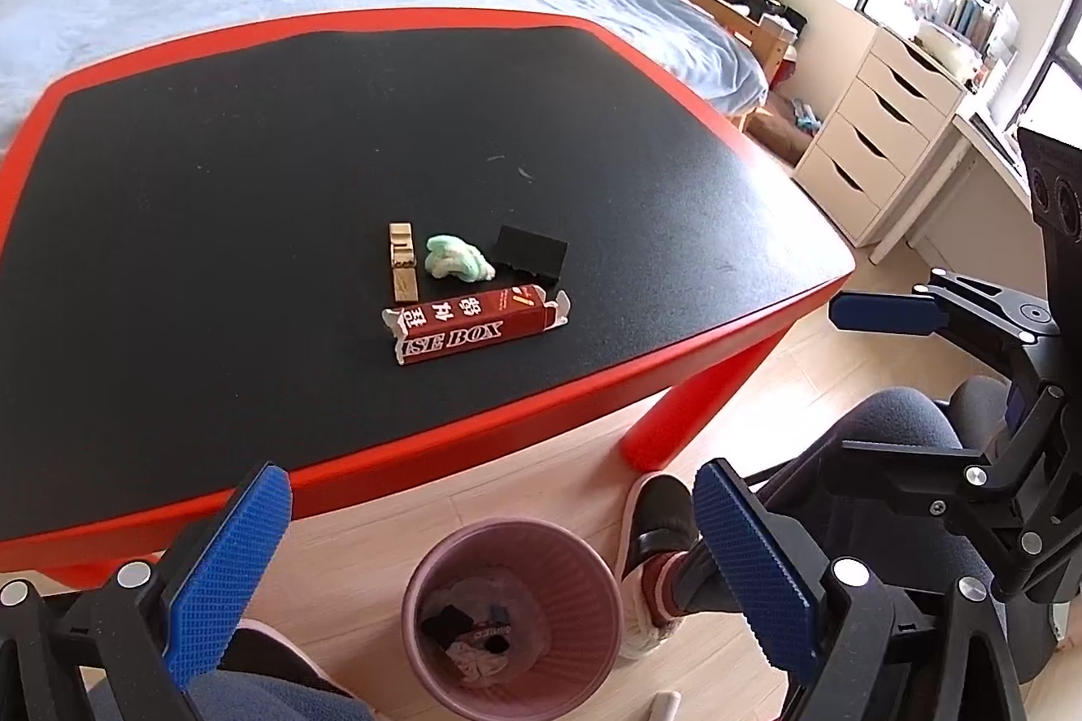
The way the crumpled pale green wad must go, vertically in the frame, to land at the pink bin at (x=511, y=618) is down.
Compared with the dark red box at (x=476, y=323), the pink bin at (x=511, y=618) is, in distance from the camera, farther.
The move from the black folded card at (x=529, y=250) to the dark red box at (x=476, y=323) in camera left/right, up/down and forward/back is 1.1in to the left, 1.6in down and 1.6in back.
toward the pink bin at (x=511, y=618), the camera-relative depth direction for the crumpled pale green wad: farther
